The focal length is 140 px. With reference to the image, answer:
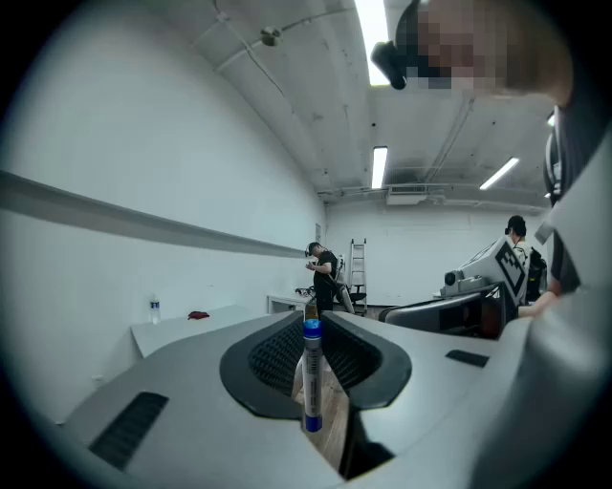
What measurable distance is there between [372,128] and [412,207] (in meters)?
2.579

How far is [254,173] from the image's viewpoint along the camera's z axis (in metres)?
1.387

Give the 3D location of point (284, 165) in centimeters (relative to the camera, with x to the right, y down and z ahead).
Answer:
(-34.1, -114.3, 196.4)

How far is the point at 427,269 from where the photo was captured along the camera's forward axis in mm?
2915

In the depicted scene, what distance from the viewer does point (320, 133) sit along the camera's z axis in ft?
5.963

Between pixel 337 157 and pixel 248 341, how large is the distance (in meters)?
2.819

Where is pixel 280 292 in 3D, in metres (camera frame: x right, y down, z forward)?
(-0.386, 0.717, 1.986)

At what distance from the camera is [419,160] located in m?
2.055

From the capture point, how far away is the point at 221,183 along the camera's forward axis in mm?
1017

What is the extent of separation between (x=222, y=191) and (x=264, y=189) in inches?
23.05

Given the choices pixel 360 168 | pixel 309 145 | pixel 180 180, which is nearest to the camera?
pixel 180 180

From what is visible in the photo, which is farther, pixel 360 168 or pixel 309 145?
pixel 360 168

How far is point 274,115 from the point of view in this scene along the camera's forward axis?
55.28 inches

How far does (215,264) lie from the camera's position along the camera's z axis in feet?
3.710

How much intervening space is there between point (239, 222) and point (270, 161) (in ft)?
3.050

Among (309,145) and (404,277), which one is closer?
(309,145)

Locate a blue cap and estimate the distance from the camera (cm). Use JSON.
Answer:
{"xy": [313, 329], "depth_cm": 9.9}

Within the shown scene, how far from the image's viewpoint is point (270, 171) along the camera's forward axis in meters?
1.635
